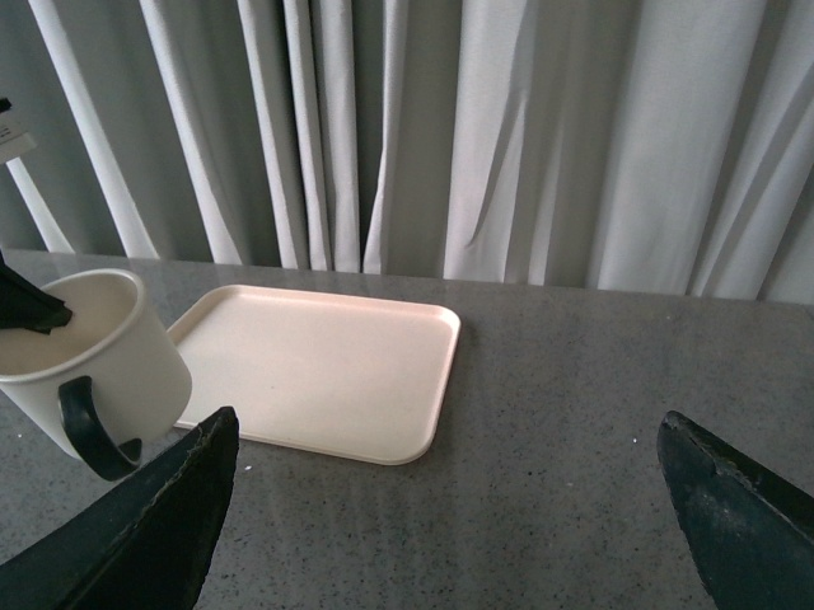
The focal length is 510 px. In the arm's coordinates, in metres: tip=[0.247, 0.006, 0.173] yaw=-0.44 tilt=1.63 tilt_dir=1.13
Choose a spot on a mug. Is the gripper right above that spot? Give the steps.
Mug: pixel (103, 381)
Going straight down, the gripper lands: below the picture
Offset right in the picture ≈ -0.164 m
Offset up in the picture ≈ 0.130 m
Picture right, in the arm's axes = (cos(yaw), sin(yaw)) = (cos(-0.44), sin(-0.44)) = (0.905, -0.426)
Picture up, in the arm's axes = (-sin(yaw), cos(yaw)) = (0.426, 0.905)
Move = offset right × picture right + offset up × picture up = -0.164 × (0.905, -0.426) + 0.130 × (0.426, 0.905) = (-0.093, 0.188) m
Goal = tip + move = (0.247, 0.006) + (-0.093, 0.188) = (0.154, 0.194) m
Length of the move = √((-0.093)² + 0.188²) = 0.210 m
Lined up (within 0.02 m)? 0.210 ≥ 0.02, so no
